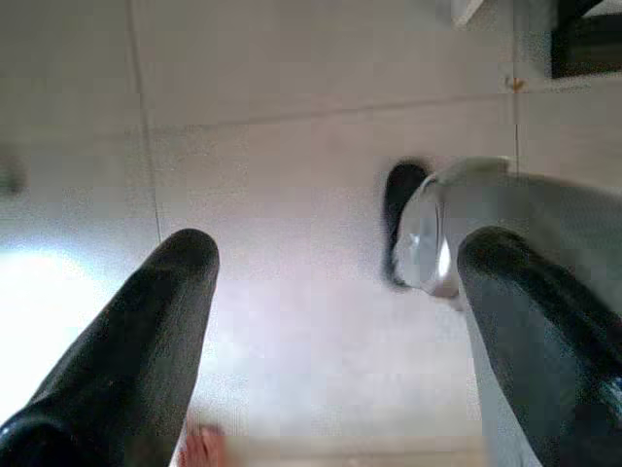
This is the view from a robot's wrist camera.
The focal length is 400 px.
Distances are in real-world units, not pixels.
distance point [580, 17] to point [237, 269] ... 22.9 inches.
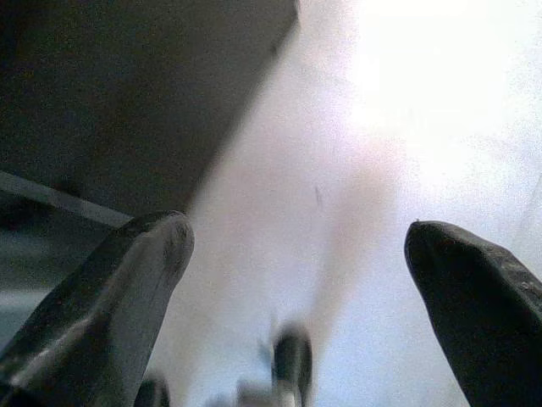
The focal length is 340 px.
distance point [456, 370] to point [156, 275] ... 2.9 inches.
